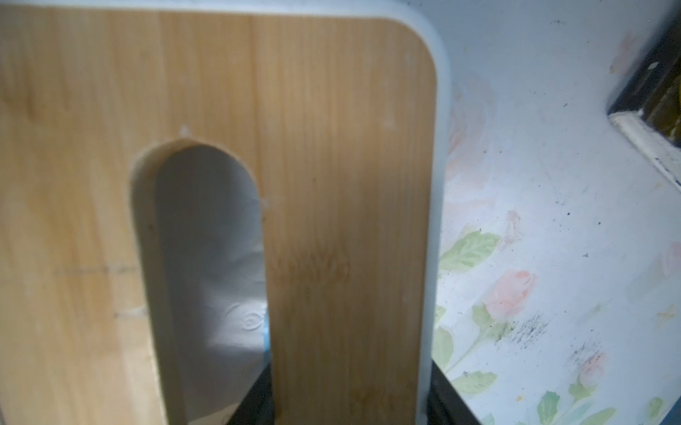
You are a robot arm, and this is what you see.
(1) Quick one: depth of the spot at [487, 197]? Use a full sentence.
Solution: The spot at [487, 197] is at a depth of 18.4 cm.
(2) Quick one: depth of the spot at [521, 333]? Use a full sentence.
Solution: The spot at [521, 333] is at a depth of 22.8 cm.
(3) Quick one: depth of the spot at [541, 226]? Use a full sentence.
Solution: The spot at [541, 226] is at a depth of 19.8 cm.
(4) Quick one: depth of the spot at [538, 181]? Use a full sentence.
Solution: The spot at [538, 181] is at a depth of 18.7 cm.
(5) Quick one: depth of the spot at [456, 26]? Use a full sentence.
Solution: The spot at [456, 26] is at a depth of 14.9 cm.
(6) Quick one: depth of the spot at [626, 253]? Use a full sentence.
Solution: The spot at [626, 253] is at a depth of 22.0 cm.
